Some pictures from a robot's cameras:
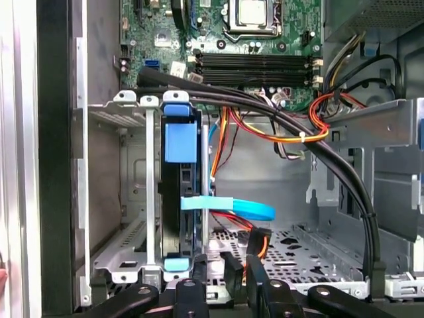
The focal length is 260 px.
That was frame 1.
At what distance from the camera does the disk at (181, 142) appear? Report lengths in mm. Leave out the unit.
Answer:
177
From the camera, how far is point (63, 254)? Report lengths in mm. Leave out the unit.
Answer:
159
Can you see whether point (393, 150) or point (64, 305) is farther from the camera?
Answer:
point (393, 150)
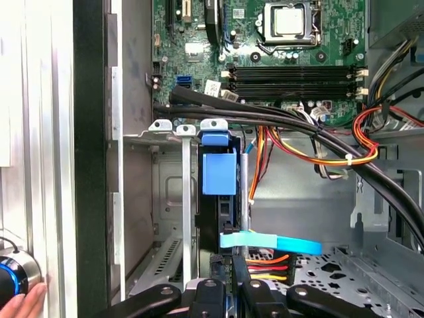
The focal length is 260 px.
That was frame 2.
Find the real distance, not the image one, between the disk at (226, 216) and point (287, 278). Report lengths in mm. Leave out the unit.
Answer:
58
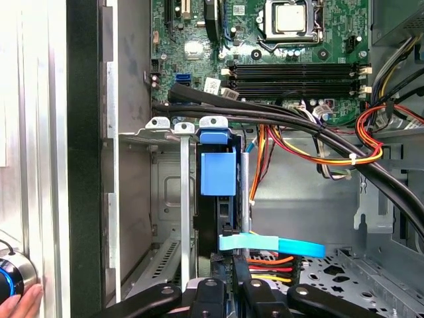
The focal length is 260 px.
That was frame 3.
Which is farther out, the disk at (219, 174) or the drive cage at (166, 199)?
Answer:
drive cage
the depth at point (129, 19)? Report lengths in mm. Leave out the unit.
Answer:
232
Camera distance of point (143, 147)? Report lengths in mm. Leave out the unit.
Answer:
283
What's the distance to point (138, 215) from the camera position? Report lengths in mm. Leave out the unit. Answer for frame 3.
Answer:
261
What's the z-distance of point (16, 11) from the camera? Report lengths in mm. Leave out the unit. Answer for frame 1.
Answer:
319
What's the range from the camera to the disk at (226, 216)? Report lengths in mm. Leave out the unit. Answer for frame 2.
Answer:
171
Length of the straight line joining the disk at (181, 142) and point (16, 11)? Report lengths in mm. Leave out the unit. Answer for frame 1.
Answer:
313
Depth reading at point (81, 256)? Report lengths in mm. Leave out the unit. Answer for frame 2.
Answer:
153
